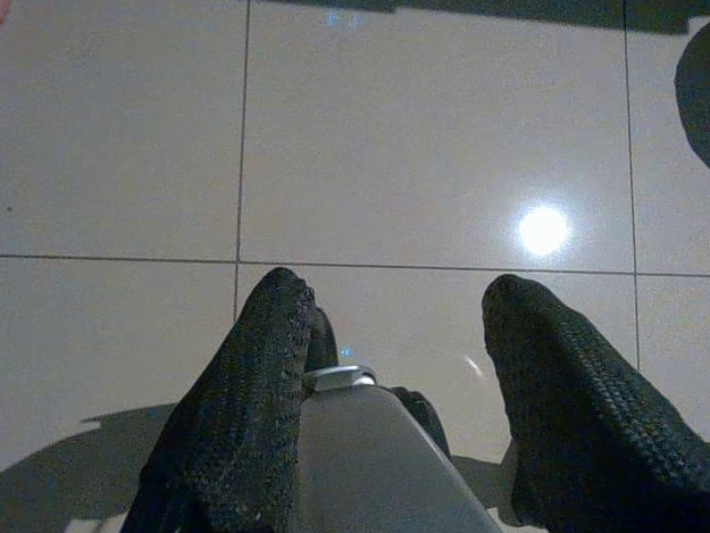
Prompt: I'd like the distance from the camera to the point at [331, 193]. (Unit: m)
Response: 0.633

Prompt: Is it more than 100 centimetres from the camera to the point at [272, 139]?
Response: no

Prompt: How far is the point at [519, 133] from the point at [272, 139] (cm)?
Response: 35.9

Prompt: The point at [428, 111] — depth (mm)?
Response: 661

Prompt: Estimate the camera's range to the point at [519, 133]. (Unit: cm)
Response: 67.9

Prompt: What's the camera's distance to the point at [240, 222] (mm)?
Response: 619

